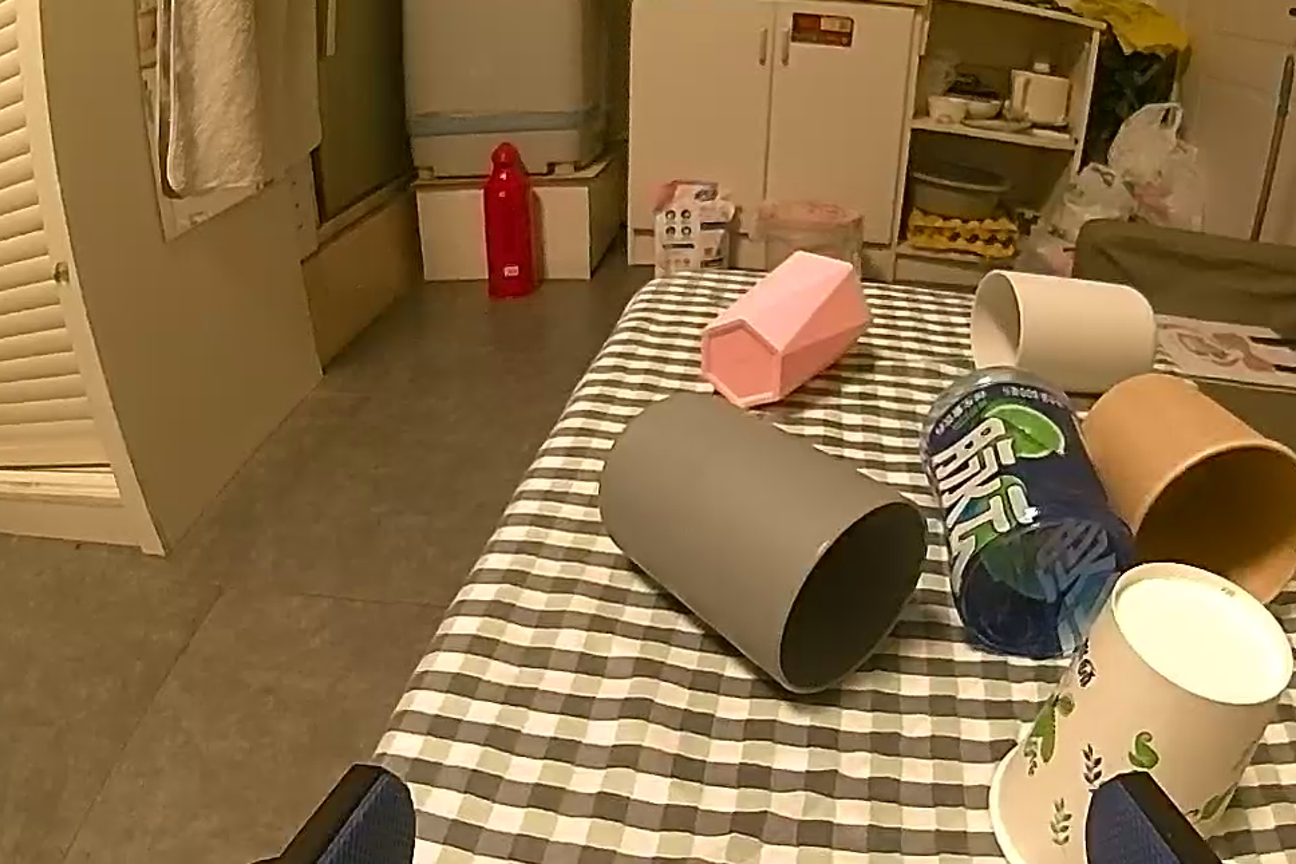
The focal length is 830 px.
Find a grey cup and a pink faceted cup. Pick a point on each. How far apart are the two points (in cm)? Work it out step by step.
Grey cup: pixel (766, 544), depth ≈ 23.9 cm
Pink faceted cup: pixel (786, 330), depth ≈ 40.6 cm
Gap across the image ≈ 10.8 cm
Depth gap = 40.6 - 23.9 = 16.7 cm
Straight-line distance = √(gap across the image² + depth gap²) = √(10.8² + 16.7²) = 19.9 cm
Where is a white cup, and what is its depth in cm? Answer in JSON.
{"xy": [1067, 330], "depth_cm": 42.9}
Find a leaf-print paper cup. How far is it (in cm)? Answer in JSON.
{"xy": [1148, 718], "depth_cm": 17.2}
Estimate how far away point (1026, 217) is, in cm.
211.7
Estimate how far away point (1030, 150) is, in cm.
202.0
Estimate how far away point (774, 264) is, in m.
1.844
